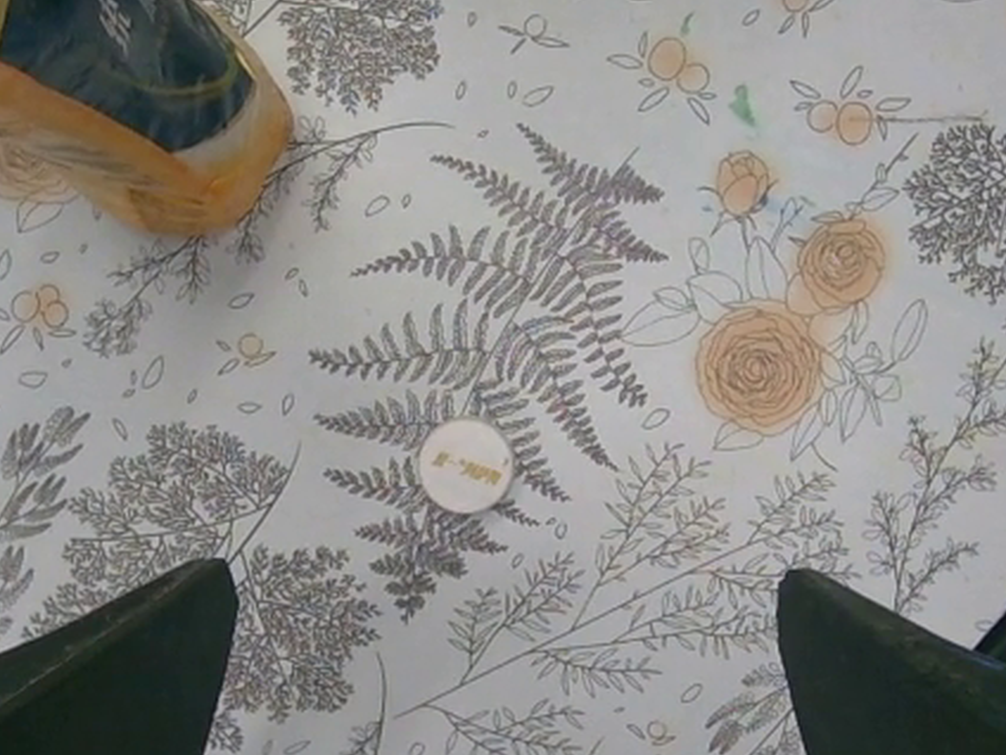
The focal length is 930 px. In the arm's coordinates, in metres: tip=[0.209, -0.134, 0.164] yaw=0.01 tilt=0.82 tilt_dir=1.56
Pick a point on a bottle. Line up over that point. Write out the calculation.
Bottle: at (3, 15)
Going straight down, the gripper lands at: (500, 505)
Gap right in the picture ≈ -0.074 m
Gap up in the picture ≈ 0.087 m
Picture right, in the arm's axes = (cos(yaw), sin(yaw)) = (cos(0.01), sin(0.01)) = (1.000, 0.010)
Picture up, in the arm's axes = (-sin(yaw), cos(yaw)) = (-0.010, 1.000)
Move = gap right * picture right + gap up * picture up = -0.074 * (1.000, 0.010) + 0.087 * (-0.010, 1.000) = (-0.075, 0.086) m
New position = tip + move = (0.209, -0.134) + (-0.075, 0.086) = (0.134, -0.048) m
Distance to move = sqrt((-0.075)^2 + 0.086^2) = 0.114 m
Lined up already (within 0.02 m)? 0.114 >= 0.02, so no
